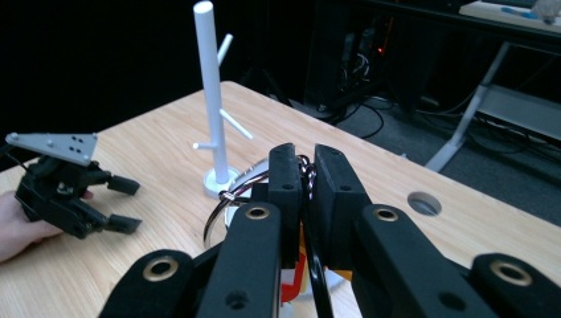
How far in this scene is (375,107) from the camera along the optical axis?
1.95m

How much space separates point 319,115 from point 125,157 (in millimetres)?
1411

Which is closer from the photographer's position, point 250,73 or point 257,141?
point 257,141

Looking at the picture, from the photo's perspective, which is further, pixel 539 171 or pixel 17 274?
pixel 539 171

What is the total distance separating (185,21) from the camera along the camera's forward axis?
3.538ft

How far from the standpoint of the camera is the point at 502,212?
1.397 ft

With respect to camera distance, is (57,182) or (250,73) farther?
(250,73)

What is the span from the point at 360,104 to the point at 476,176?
2.728ft

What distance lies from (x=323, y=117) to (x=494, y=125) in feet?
3.52

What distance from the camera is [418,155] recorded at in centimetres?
158.0

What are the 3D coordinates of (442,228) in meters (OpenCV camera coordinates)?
(0.228, 0.098, 0.401)

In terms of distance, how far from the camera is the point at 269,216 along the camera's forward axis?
7.1 cm

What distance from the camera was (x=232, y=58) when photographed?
1522 millimetres

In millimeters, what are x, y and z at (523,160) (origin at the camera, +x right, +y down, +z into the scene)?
(1334, 12, 1564)

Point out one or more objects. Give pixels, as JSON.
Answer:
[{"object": "key ring", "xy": [228, 199]}]

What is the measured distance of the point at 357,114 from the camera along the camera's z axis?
6.162 feet

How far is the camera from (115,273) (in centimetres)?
34.1

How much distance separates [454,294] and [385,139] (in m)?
1.74
